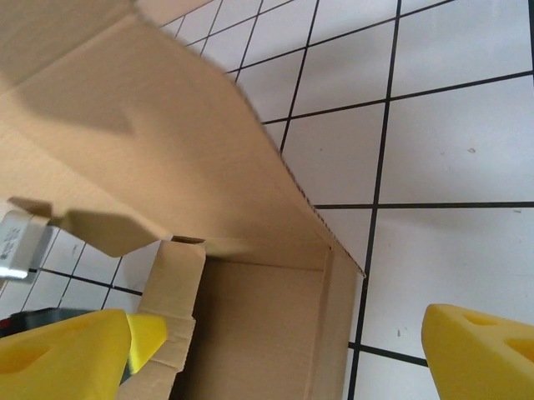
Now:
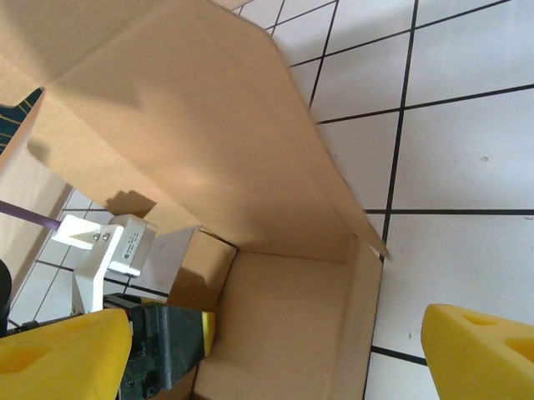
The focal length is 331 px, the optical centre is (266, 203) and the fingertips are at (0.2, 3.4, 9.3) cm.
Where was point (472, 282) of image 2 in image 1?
[460, 277]
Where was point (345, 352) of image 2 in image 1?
[325, 353]
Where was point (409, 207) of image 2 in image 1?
[396, 202]
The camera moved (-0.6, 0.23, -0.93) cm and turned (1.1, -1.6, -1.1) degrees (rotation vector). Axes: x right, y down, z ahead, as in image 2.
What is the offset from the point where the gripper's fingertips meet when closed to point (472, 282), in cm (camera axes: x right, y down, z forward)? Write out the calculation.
Same point in image 1: (460, 277)
Lens distortion: small
Corrected for the turn = (460, 277) rotated by (-1.1, 1.6, 1.1) degrees = (472, 289)
Disparity in y = 289 - 282 = 7 px, too small to triangulate
Depth by eye: about 20.2 cm
Right of the camera: about 12.7 cm
Down from the camera: about 4.9 cm
From the fingertips = (right, down, depth) - fingertips = (12.7, 4.9, 20.2) - (0.2, 3.4, 9.3) = (12.5, 1.5, 10.9) cm
Would the fingertips close on that exact spot? no
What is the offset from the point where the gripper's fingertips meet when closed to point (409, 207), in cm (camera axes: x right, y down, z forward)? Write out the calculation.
Same point in image 1: (396, 202)
Lens distortion: small
Corrected for the turn = (396, 202) rotated by (-1.1, 1.6, 1.1) degrees = (407, 211)
Disparity in y = 211 - 207 = 4 px, too small to triangulate
Depth by eye: about 24.6 cm
Right of the camera = (x - centre x) * depth / focal length = (409 - 266) * 24.6 / 331 = 10.6 cm
Down from the camera = (y - centre y) * depth / focal length = (207 - 203) * 24.6 / 331 = 0.3 cm
From the fingertips = (right, down, depth) - fingertips = (10.6, 0.3, 24.6) - (0.2, 3.4, 9.3) = (10.4, -3.1, 15.3) cm
Would the fingertips close on that exact spot? no
